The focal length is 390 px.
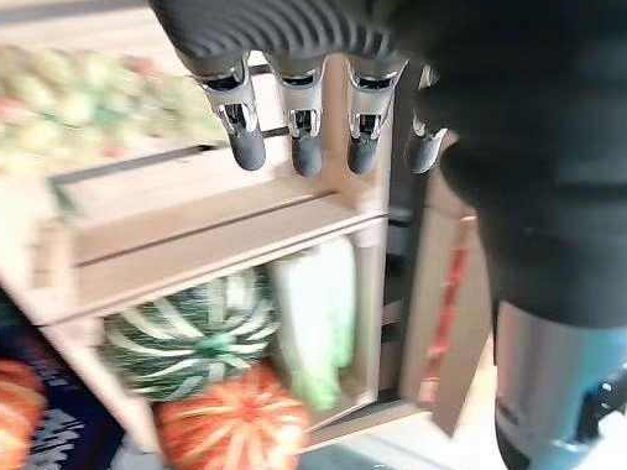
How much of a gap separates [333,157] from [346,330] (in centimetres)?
27.7

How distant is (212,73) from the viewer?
0.359 feet

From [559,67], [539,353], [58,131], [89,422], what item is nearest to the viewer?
[559,67]

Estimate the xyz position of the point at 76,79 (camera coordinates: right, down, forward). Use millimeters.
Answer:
(-200, -129, 349)

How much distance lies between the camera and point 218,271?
420 mm

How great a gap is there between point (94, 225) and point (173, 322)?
150 millimetres

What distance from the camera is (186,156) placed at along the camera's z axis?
48.1 centimetres

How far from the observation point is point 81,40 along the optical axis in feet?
1.265

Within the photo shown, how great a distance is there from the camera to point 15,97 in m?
0.330

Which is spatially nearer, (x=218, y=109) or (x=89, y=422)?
(x=218, y=109)

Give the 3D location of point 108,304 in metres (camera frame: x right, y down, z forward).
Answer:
(-0.200, 0.070, 0.382)

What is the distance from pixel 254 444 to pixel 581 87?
2.041ft

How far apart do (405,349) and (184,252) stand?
1.303ft

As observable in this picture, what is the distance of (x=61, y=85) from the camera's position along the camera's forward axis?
0.342 metres

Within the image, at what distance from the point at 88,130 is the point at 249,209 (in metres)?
0.189

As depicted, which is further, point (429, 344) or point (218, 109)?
point (429, 344)

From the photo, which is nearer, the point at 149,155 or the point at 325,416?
the point at 149,155

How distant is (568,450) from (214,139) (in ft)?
1.459

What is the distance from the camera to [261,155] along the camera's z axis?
0.170 metres

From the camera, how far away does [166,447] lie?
1.763ft

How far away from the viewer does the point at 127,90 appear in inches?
14.93

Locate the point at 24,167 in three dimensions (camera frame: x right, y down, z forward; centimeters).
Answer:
(-24.8, -5.6, 35.0)

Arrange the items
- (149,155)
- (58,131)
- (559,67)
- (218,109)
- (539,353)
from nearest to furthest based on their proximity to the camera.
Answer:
(559,67)
(539,353)
(218,109)
(58,131)
(149,155)
